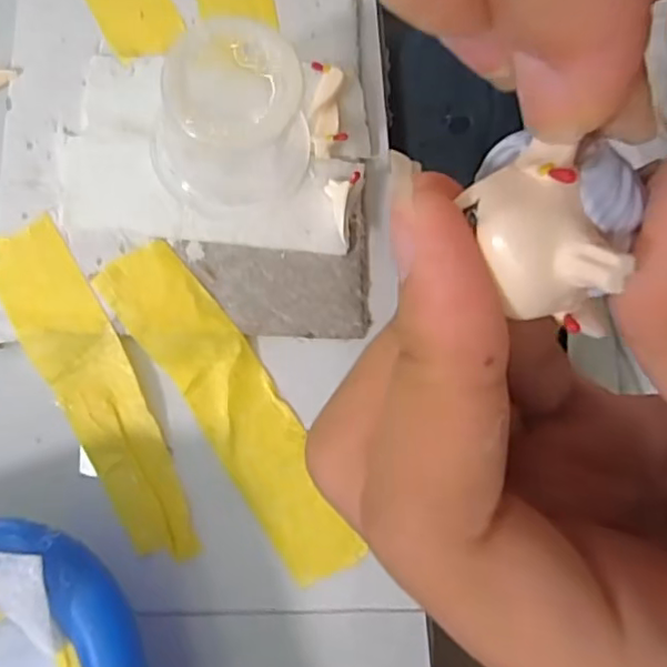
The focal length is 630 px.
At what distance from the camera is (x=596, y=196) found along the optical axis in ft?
0.272

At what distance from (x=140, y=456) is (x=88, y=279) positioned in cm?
4.3

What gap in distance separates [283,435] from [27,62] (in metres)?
0.113

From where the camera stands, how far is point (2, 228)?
0.464 feet

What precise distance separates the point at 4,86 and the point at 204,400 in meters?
0.094

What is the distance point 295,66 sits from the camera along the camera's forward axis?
116 millimetres

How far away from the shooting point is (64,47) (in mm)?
145

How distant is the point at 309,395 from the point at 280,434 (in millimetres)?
11

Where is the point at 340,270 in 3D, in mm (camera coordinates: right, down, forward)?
(0, -16, 154)

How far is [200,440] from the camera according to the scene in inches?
5.87

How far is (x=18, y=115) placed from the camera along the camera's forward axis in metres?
0.143

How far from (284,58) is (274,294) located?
5.7 centimetres

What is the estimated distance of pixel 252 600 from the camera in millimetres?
150

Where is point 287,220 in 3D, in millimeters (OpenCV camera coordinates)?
(-12, -28, 150)

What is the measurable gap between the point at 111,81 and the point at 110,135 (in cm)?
1.5

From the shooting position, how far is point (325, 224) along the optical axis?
5.96 inches

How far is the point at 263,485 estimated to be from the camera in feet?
0.492

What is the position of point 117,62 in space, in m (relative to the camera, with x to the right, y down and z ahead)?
(-0.055, -0.069, 0.145)
